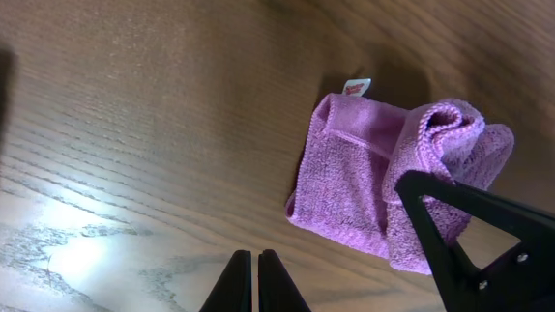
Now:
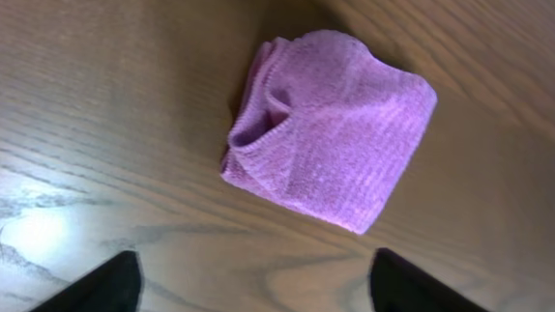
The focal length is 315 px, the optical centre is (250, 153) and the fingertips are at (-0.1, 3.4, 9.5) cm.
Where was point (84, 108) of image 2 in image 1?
[128, 142]
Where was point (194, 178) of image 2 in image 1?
[231, 209]
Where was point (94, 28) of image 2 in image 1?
[139, 67]
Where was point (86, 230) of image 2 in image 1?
[126, 259]
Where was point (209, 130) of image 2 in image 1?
[246, 163]
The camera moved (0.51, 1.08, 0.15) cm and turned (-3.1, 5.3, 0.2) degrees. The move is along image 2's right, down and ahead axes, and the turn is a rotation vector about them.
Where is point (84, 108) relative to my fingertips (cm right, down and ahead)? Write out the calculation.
Same point in image 1: (128, 142)
Lens distortion: small
Without the rotation = (128, 142) rotated by (3.1, -5.3, -0.2) degrees = (93, 125)
Shift in y = 125 - 108 = 17 px
Pixels from centre = 125 - 153 = -28 px
Depth = (focal length × move down - pixels from centre × move ahead) / shift = (315 × 1.08 - (-28) × 0.15) / 17 = (340.2 - (-4.2)) / 17 = 344.4 / 17 = 20.3 cm
Right of the camera = (x - centre x) × depth / focal length = (84 - 250) × 20.3 / 315 = -10.7 cm
Down from the camera = (y - centre y) × depth / focal length = (108 - 153) × 20.3 / 315 = -2.9 cm
From the fingertips = (right, down, depth) - fingertips = (-10.7, -2.9, 20.3) - (-0.1, 3.4, 9.5) = (-10.6, -6.3, 10.8) cm
Would closing now pinch that exact spot? no
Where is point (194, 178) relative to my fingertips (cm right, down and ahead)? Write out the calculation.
Same point in image 1: (231, 209)
Lens distortion: small
Without the rotation = (231, 209) rotated by (3.1, -5.3, -0.2) degrees = (202, 192)
Shift in y = 192 - 178 = 14 px
Pixels from centre = 192 - 153 = 39 px
Depth = (focal length × move down - pixels from centre × move ahead) / shift = (315 × 1.08 - 39 × 0.15) / 14 = (340.2 - 5.85) / 14 = 334.35 / 14 = 23.9 cm
Right of the camera = (x - centre x) × depth / focal length = (194 - 250) × 23.9 / 315 = -4.2 cm
Down from the camera = (y - centre y) × depth / focal length = (178 - 153) × 23.9 / 315 = 1.9 cm
From the fingertips = (right, down, depth) - fingertips = (-4.2, 1.9, 23.9) - (-0.1, 3.4, 9.5) = (-4.1, -1.5, 14.4) cm
Would closing now pinch that exact spot? no
